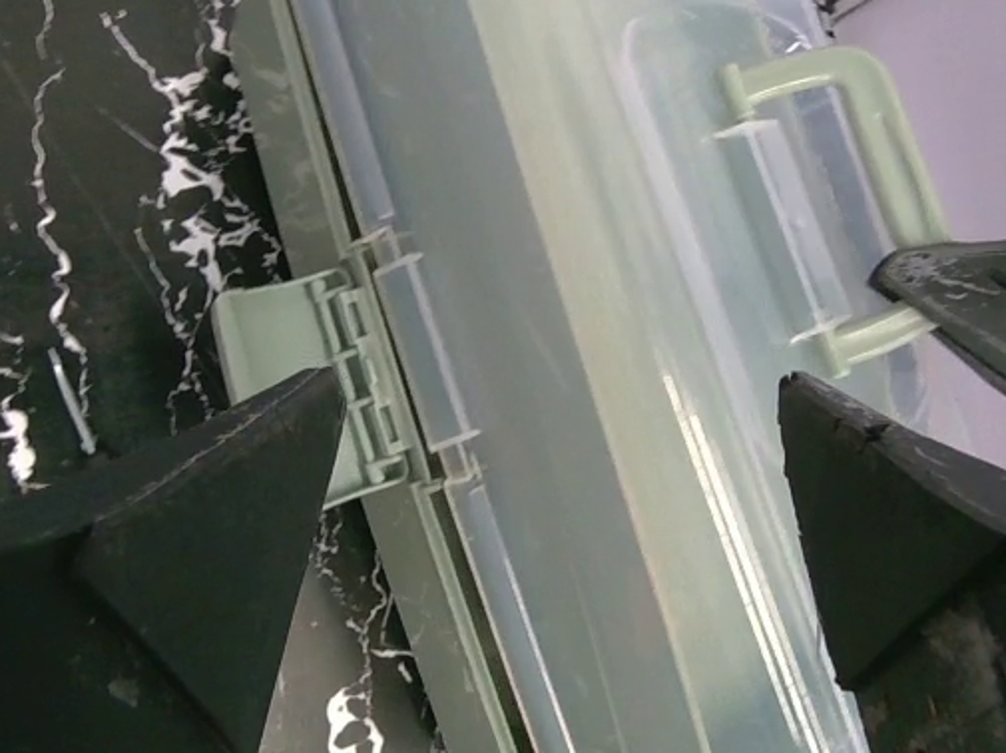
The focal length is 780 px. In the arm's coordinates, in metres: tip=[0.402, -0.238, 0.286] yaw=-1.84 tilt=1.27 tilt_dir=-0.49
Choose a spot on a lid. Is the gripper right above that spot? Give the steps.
Lid: pixel (616, 238)
Going straight down, the gripper lands at: (218, 486)
Gap right in the image ~ 0.061 m
Gap up in the image ~ 0.067 m
Image right, in the arm's axes = (cos(yaw), sin(yaw)) = (cos(-1.84), sin(-1.84)) = (-0.266, -0.964)
Image up, in the arm's axes = (-sin(yaw), cos(yaw)) = (0.964, -0.266)
Move = gap right * image right + gap up * image up = 0.061 * (-0.266, -0.964) + 0.067 * (0.964, -0.266) = (0.048, -0.077) m
Target = tip + move = (0.402, -0.238) + (0.048, -0.077) = (0.450, -0.315) m
Distance to move = sqrt(0.048**2 + (-0.077)**2) = 0.091 m
Lined up (within 0.02 m)? 0.091 >= 0.02, so no
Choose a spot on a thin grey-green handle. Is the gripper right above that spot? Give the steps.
Thin grey-green handle: pixel (909, 204)
Going straight down, the gripper lands at: (218, 486)
Gap right in the image ~ 0.179 m
Gap up in the image ~ 0.100 m
Image right, in the arm's axes = (cos(yaw), sin(yaw)) = (cos(-1.84), sin(-1.84)) = (-0.266, -0.964)
Image up, in the arm's axes = (-sin(yaw), cos(yaw)) = (0.964, -0.266)
Move = gap right * image right + gap up * image up = 0.179 * (-0.266, -0.964) + 0.100 * (0.964, -0.266) = (0.049, -0.199) m
Target = tip + move = (0.402, -0.238) + (0.049, -0.199) = (0.451, -0.437) m
Distance to move = sqrt(0.049**2 + (-0.199)**2) = 0.205 m
Lined up (within 0.02 m)? 0.205 >= 0.02, so no
